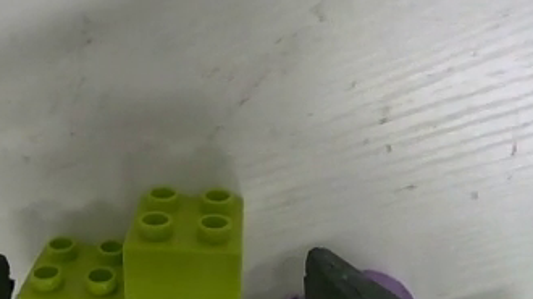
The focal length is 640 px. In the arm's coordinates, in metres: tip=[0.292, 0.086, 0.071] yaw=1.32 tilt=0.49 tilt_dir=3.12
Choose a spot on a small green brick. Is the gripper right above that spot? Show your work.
Small green brick: pixel (184, 241)
Where the gripper would land: (172, 211)
Gap right in the picture ≈ 0.003 m
Gap up in the picture ≈ -0.005 m
Picture right, in the arm's axes = (cos(yaw), sin(yaw)) = (cos(1.32), sin(1.32)) = (0.248, 0.969)
Picture up, in the arm's axes = (-sin(yaw), cos(yaw)) = (-0.969, 0.248)
Move = gap right * picture right + gap up * picture up = 0.003 * (0.248, 0.969) + (-0.005) * (-0.969, 0.248) = (0.006, 0.002) m
Target = tip + move = (0.292, 0.086) + (0.006, 0.002) = (0.298, 0.088) m
Length of the move = sqrt(0.006^2 + 0.002^2) = 0.006 m
Lined up (within 0.02 m)? 0.006 < 0.02, so yes
